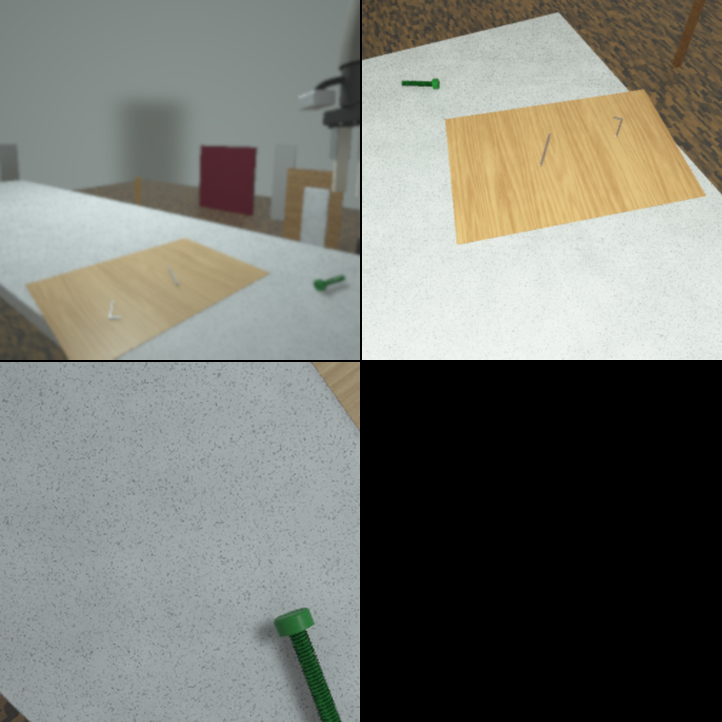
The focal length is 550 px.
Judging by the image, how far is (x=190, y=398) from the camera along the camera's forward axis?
0.342 meters

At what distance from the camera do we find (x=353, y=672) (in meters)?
0.325

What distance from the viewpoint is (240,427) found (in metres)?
0.337

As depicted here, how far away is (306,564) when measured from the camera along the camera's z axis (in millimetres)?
330

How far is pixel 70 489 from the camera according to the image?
1.164 feet

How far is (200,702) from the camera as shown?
34.1 centimetres
